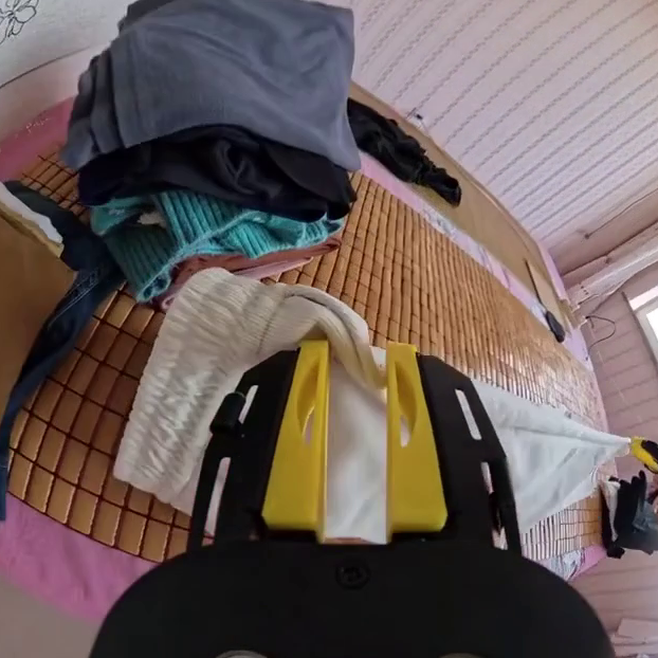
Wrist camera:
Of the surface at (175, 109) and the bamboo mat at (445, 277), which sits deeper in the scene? the bamboo mat at (445, 277)
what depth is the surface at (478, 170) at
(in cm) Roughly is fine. 171 centimetres.
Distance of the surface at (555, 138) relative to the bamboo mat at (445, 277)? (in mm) Around 1695 millimetres.
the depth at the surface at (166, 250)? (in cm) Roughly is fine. Approximately 27 centimetres.
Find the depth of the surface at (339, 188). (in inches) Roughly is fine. Somewhere near 12 inches.
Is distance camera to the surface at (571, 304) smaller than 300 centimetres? yes
